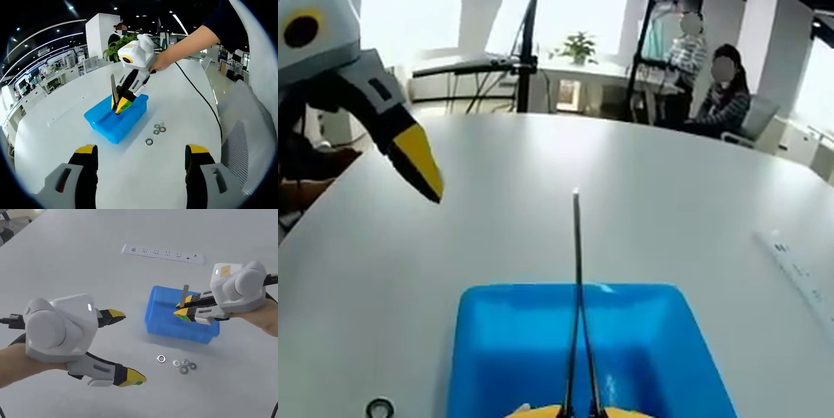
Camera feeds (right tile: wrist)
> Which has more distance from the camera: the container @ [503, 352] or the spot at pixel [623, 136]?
the spot at pixel [623, 136]
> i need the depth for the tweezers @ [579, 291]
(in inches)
approx. 6.3 inches
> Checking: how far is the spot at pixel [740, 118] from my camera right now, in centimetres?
approx. 173.7 centimetres
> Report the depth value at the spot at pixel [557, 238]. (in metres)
approx. 0.284 metres
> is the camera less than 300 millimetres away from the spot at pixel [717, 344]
yes
